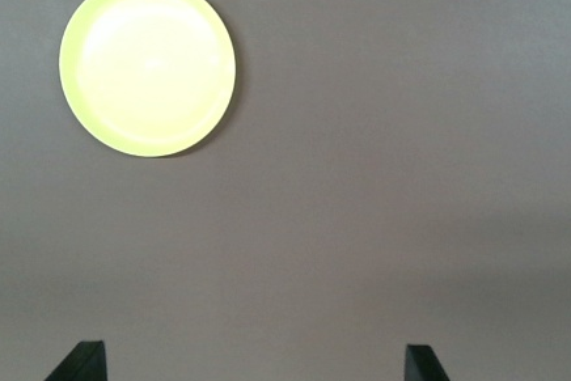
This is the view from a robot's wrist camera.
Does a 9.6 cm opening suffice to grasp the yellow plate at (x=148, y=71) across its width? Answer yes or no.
No.
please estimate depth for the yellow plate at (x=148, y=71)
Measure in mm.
543
